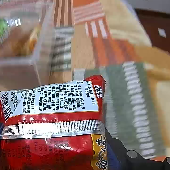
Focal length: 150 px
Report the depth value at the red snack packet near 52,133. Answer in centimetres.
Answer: It's 8 centimetres away.
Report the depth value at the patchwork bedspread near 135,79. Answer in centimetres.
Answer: It's 18 centimetres away.
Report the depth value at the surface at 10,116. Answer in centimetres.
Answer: It's 9 centimetres away.
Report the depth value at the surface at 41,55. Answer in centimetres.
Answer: It's 14 centimetres away.
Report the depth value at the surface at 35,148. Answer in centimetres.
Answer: It's 8 centimetres away.
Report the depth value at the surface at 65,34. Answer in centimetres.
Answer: It's 39 centimetres away.
